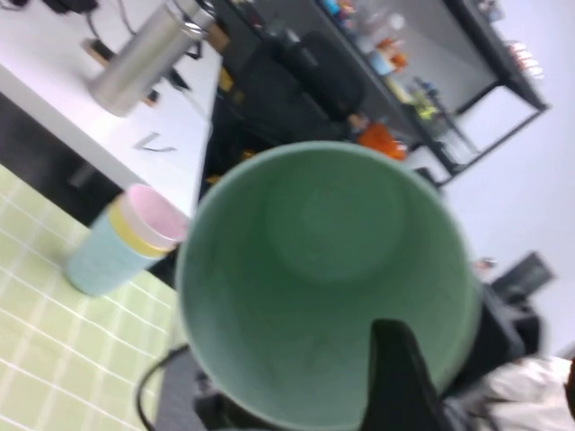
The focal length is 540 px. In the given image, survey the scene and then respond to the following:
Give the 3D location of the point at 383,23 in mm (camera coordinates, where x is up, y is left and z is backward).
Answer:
(674, -320, -1885)

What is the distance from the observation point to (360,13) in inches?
74.00

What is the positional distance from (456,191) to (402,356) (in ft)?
8.079

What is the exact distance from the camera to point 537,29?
2.243 metres

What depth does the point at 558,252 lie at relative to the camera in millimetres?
2487

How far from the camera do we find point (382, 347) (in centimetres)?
9.9

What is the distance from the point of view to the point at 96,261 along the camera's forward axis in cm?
54.6

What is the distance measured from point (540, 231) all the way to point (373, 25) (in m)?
1.249

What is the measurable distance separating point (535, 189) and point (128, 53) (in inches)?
84.54

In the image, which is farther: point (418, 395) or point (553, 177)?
point (553, 177)

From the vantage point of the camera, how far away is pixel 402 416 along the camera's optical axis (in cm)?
7.6

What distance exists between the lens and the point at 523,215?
8.082 ft

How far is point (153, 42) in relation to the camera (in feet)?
2.298

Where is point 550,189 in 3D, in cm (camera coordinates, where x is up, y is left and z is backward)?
(13.7, -114.4, -242.0)

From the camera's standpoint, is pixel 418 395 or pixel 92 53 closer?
pixel 418 395

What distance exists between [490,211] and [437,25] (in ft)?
2.837

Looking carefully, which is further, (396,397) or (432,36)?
(432,36)
